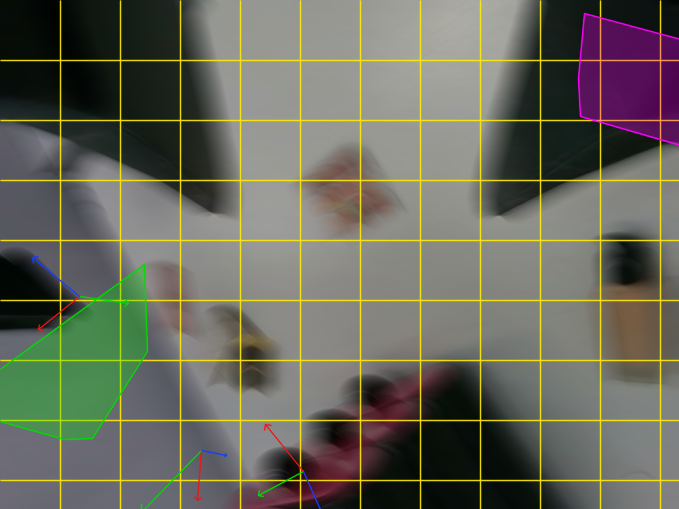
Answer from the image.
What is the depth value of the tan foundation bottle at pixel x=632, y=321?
0.297 metres
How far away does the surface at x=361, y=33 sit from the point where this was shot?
0.372 metres
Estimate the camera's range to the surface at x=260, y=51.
0.437 metres
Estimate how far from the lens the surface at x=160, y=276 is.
0.672 metres
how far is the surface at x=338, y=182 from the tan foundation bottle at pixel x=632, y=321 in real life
0.255 metres
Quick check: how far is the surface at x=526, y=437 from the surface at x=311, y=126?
0.336 metres
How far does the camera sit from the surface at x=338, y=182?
0.431 metres
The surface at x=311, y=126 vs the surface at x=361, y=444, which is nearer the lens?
the surface at x=361, y=444
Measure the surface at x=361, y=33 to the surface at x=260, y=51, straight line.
0.112 metres
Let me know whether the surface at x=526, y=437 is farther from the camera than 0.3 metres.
yes
